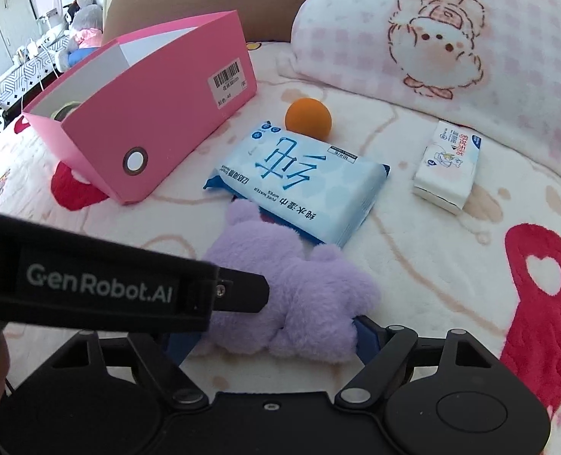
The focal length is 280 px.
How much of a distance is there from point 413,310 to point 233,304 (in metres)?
0.104

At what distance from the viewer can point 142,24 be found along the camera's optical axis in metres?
0.454

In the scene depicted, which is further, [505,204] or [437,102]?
[437,102]

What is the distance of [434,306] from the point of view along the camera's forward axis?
14.2 cm

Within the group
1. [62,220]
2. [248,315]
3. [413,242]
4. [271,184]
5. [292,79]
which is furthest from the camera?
[292,79]

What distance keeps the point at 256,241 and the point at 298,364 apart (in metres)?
0.068

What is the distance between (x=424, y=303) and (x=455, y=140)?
0.454 feet

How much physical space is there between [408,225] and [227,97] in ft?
0.723

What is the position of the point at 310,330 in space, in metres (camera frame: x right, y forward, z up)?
(0.013, 0.116, -0.044)

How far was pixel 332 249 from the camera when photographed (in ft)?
0.479

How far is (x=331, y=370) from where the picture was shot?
131mm

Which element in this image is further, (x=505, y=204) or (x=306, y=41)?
(x=306, y=41)

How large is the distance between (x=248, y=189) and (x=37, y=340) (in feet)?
0.726

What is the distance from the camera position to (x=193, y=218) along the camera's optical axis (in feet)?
0.705

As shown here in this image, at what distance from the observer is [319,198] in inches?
7.37

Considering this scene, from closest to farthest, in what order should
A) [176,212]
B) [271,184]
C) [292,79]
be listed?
[271,184]
[176,212]
[292,79]

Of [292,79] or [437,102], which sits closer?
[437,102]

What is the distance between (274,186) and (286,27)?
0.336 metres

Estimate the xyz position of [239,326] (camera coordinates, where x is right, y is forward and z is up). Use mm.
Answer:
(-19, 128, -47)

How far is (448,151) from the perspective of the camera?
7.41 inches

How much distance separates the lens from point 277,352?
0.135 metres

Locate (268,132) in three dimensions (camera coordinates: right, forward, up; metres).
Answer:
(-0.009, 0.220, 0.076)

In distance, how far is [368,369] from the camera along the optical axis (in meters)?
0.066
